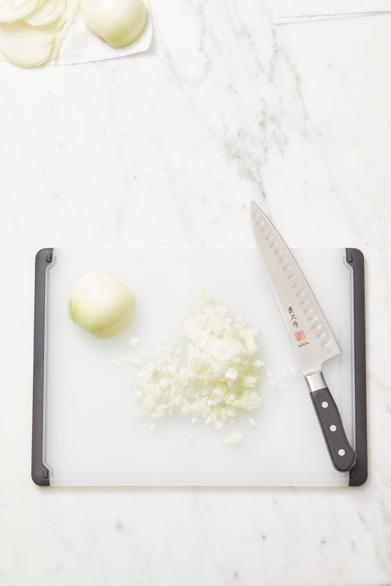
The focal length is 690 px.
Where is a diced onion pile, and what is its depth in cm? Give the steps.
Pixel: (204, 371)
Opposite edges: (151, 426), (252, 329)
Size in pixels = √((252 - 151)² + (426 - 329)²) = 140 px
Actual size ≈ 15.4 cm
Distance from the camera = focal length · actual size / size in pixels = 690 · 15.4 / 140 = 75.9 cm
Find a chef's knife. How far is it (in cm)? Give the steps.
Pixel: (304, 332)
Opposite edges: (255, 203), (348, 468)
Size in pixels = √((348 - 255)² + (468 - 203)²) = 281 px
Actual size ≈ 30.8 cm
Distance from the camera = focal length · actual size / size in pixels = 690 · 30.8 / 281 = 75.6 cm
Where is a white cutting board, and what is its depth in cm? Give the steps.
Pixel: (160, 314)
Opposite edges: (46, 382), (350, 366)
Size in pixels = √((350 - 46)² + (382 - 366)²) = 304 px
Actual size ≈ 34.4 cm
Distance from the camera = focal length · actual size / size in pixels = 690 · 34.4 / 304 = 78.1 cm
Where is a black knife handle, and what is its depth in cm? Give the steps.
Pixel: (333, 430)
Opposite edges: (318, 389), (347, 471)
Size in pixels = √((347 - 318)² + (471 - 389)²) = 87 px
Actual size ≈ 9.3 cm
Distance from the camera = focal length · actual size / size in pixels = 690 · 9.3 / 87 = 73.8 cm
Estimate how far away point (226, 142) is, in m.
0.80
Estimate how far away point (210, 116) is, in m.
0.80
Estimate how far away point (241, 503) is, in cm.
77.2
